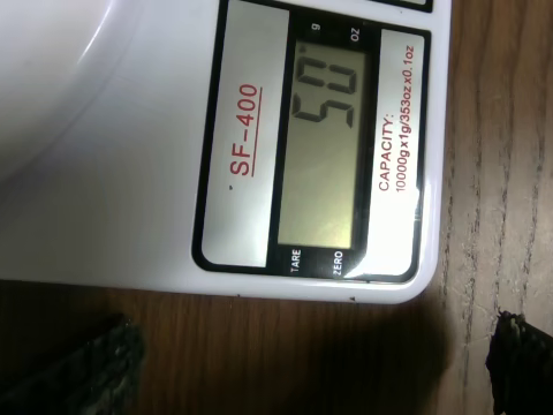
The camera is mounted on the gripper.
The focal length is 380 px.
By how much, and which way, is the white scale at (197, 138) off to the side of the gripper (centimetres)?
2.9 centimetres left
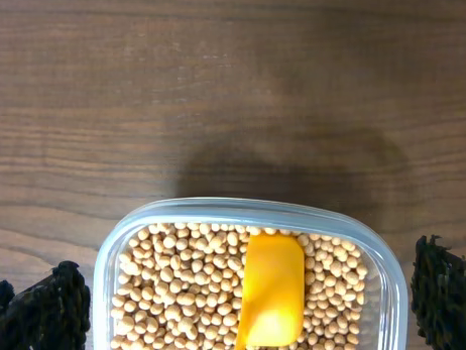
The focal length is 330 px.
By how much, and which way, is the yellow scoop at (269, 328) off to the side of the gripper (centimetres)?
1.5 centimetres right
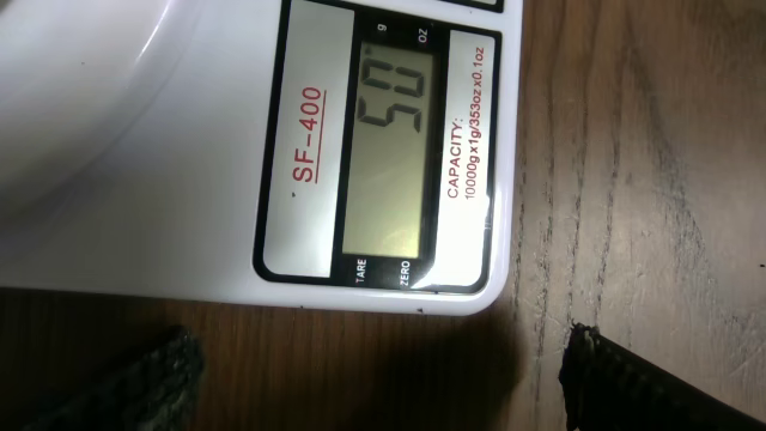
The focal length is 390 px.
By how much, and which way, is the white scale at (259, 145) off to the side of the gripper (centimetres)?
2.8 centimetres left
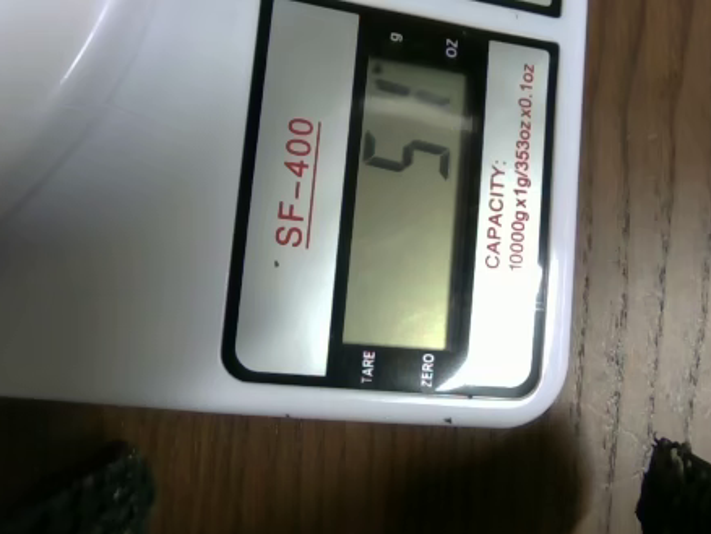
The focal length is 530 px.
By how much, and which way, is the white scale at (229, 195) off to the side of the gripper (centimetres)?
2.8 centimetres left
